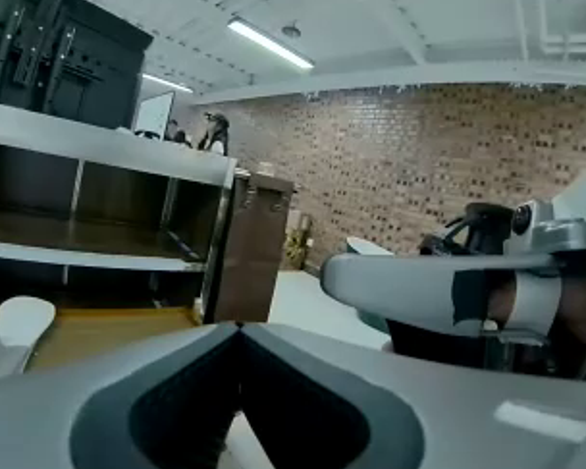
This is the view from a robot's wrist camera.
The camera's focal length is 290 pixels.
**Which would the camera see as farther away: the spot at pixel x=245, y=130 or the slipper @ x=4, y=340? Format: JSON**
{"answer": "spot at pixel x=245, y=130"}

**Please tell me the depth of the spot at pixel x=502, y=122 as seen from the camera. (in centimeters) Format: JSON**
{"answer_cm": 254.0}

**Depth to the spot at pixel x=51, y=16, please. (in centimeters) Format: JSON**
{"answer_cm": 64.4}

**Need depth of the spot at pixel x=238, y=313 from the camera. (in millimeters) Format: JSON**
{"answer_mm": 925}

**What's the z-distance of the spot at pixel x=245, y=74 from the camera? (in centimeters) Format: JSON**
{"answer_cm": 483.4}

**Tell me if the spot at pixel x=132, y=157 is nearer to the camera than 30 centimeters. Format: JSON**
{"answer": false}

